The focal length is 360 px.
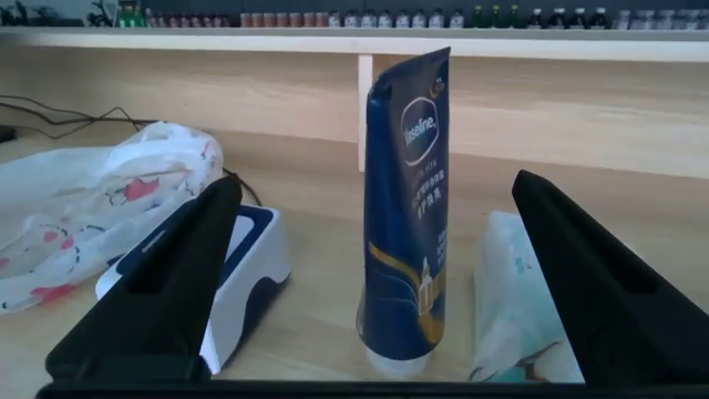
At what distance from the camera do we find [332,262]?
346 millimetres

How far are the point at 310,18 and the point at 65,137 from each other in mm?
1570

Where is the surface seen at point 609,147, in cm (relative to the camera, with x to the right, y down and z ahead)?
(34.3, -6.9, 47.7)

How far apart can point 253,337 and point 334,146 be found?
14.33 inches

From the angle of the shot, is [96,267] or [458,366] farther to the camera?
[96,267]

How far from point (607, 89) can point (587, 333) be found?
1.554 feet

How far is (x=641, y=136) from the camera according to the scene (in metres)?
0.457

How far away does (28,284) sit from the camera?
27.7 cm

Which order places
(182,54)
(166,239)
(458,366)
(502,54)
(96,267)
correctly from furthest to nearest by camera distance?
(182,54) → (502,54) → (96,267) → (458,366) → (166,239)

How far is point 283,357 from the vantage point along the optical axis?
256 mm

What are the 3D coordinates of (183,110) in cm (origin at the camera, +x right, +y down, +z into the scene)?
(-32.3, -16.9, 68.0)

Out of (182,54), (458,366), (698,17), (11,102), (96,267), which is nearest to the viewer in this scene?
(458,366)

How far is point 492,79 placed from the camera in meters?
0.479

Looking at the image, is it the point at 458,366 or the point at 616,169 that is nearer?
the point at 458,366

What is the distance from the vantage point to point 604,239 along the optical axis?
3.38 inches

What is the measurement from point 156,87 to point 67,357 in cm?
73.0

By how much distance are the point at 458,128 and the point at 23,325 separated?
1.718 ft

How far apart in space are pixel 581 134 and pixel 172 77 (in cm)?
67.0

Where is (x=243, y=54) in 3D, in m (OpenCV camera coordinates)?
(-0.178, -0.233, 0.578)

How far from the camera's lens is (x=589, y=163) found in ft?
1.624

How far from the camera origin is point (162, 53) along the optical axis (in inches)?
24.72

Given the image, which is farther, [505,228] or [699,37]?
[699,37]

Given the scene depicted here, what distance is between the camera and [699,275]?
0.325 meters
